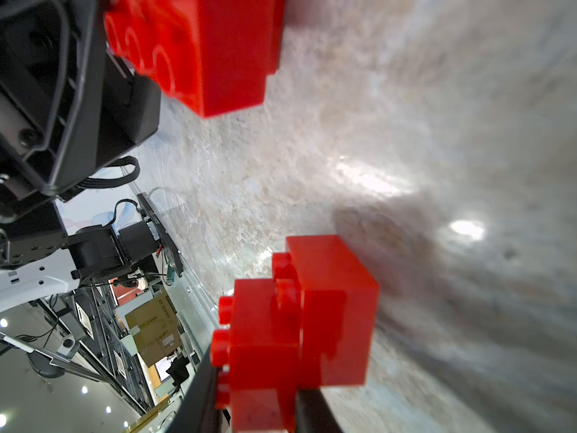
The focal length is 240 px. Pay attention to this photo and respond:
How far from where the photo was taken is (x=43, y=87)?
9.0 cm

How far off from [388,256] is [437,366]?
0.035 metres

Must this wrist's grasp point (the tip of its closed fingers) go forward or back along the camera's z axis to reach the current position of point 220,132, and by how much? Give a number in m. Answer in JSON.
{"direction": "forward", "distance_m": 0.033}

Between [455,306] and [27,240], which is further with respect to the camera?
[27,240]

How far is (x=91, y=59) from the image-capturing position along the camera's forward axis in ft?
0.237

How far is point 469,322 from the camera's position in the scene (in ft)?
0.219

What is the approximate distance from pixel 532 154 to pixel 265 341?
67mm

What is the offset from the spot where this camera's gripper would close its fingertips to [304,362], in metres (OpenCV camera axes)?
(0.015, -0.013, -0.027)

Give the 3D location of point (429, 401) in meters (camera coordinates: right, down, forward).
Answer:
(0.046, 0.057, 0.087)

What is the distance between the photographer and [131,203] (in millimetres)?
484

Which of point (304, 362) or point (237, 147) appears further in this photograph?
point (237, 147)

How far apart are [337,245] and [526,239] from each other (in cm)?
4.4

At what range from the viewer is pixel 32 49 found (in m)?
0.088

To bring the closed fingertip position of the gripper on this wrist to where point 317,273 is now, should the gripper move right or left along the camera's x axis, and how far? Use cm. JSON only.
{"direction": "right", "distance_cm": 1.9}

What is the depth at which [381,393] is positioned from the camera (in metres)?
0.106

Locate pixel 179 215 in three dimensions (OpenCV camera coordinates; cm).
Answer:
(-13.1, -0.1, 27.6)

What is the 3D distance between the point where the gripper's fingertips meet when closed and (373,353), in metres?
0.044

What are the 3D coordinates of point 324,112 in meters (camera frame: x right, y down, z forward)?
(0.010, -0.029, 0.074)

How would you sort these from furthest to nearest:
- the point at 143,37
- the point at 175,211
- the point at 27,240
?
1. the point at 175,211
2. the point at 27,240
3. the point at 143,37

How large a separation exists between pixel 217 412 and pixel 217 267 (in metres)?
0.159

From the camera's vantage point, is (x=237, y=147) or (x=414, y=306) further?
(x=237, y=147)

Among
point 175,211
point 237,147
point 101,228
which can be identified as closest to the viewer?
point 237,147

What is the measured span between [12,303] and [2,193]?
32.0 cm

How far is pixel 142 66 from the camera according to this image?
57mm

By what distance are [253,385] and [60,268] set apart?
1.344 ft

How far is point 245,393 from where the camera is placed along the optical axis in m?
0.068

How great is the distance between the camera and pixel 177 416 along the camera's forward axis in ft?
0.192
